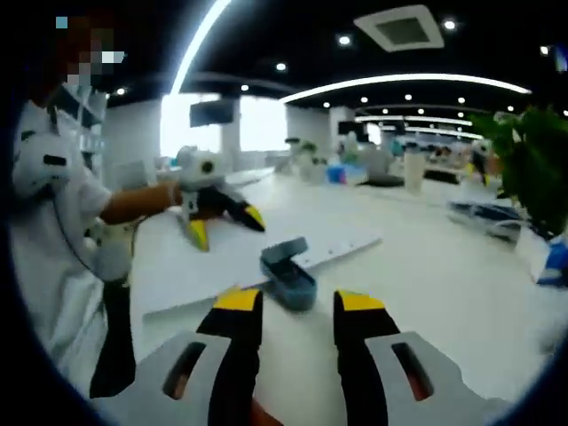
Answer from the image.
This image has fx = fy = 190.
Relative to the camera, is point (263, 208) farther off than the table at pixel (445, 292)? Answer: yep
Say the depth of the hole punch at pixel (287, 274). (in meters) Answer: ~0.151 m
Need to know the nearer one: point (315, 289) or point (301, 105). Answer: point (315, 289)
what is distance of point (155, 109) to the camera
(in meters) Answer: ~3.039 m
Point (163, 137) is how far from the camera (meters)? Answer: ~3.332 m
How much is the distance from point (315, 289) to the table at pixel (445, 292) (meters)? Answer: ~0.133 m
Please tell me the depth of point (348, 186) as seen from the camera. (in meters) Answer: ~0.618 m
